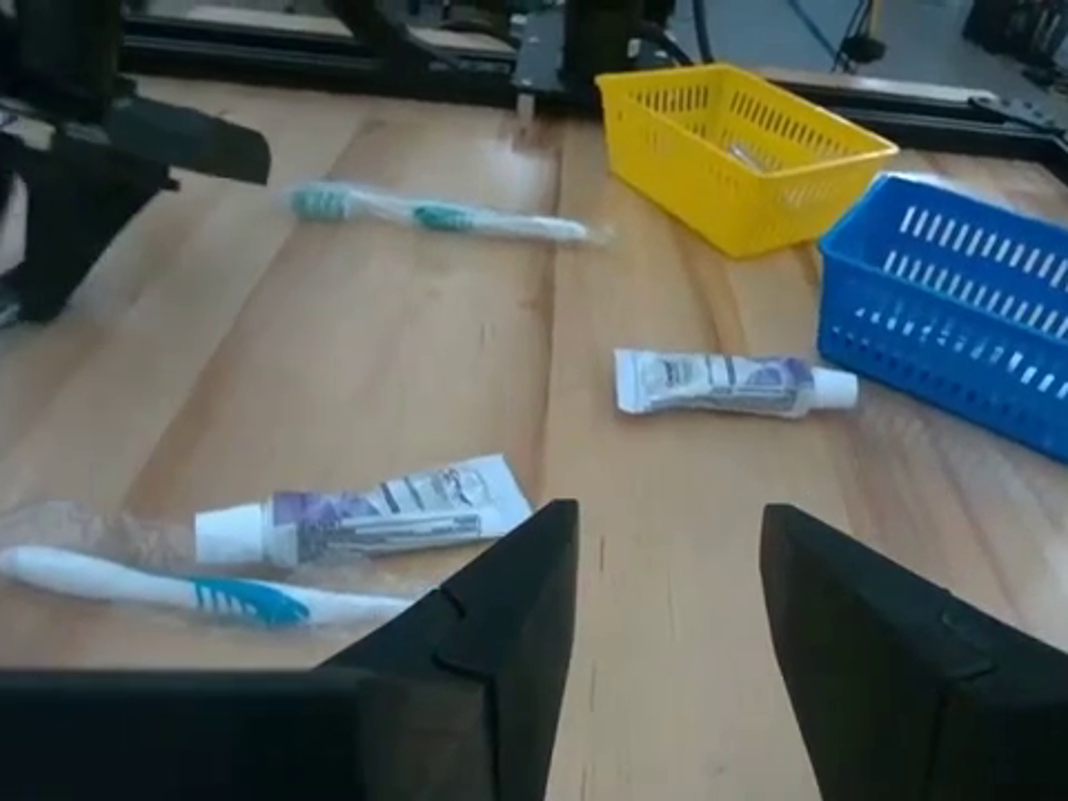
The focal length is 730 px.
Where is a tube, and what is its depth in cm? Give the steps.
Position in the image: (779, 388)
Edges: (616, 381), (856, 387)
Span in the image = √((856 - 616)² + (387 - 381)²) = 240 px
Real span ≈ 9.9 cm
Depth = focal length × real span / span in the image = 730 × 9.9 / 240 = 30.1 cm
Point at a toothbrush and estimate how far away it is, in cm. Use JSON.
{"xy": [61, 570], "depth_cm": 20.6}
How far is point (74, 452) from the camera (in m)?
0.247
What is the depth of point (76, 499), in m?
0.233
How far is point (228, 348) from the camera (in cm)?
29.7
